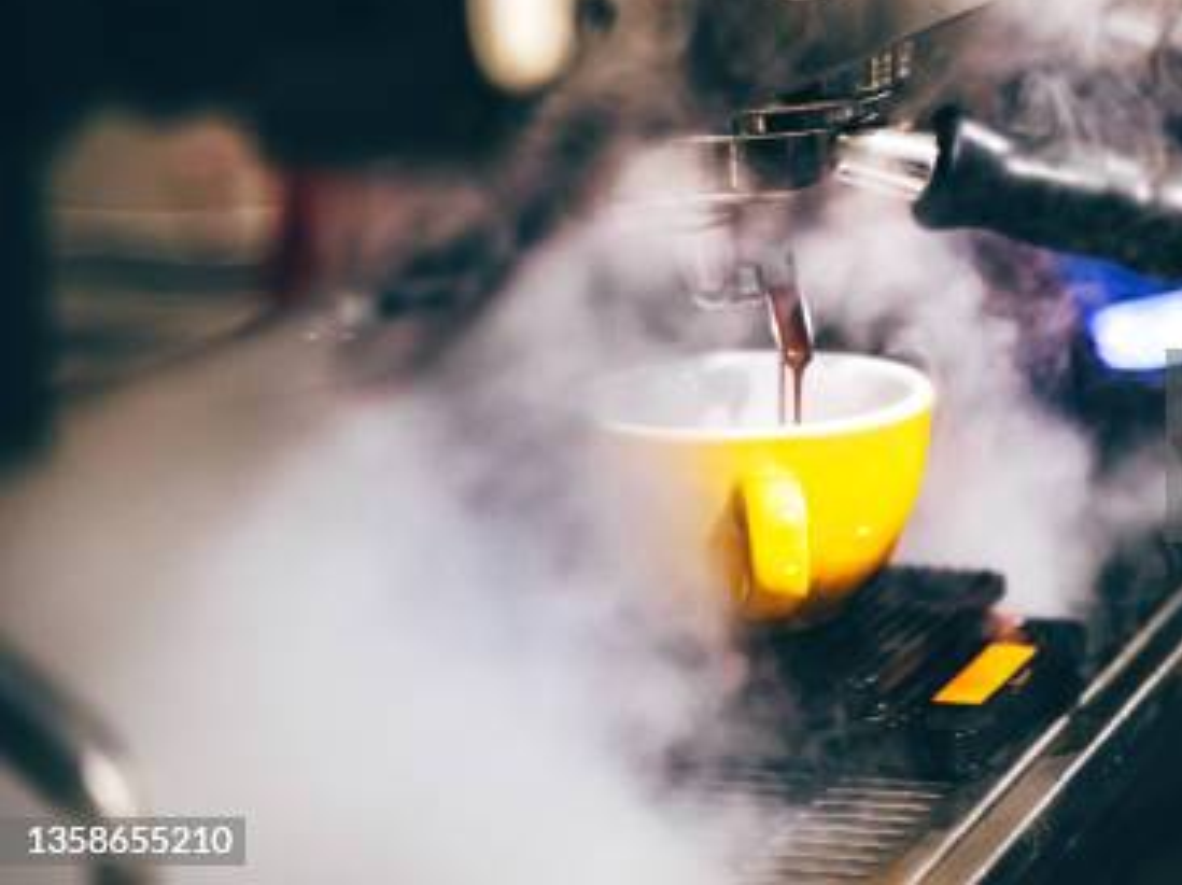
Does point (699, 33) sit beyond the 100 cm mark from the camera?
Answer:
No.
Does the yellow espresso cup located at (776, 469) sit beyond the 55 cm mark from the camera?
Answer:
Yes.
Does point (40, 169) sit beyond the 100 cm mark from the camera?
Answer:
No.
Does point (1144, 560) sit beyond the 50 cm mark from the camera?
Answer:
Yes.
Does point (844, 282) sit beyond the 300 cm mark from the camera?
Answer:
No.
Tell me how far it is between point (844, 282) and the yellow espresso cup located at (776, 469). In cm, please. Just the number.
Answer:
13.7
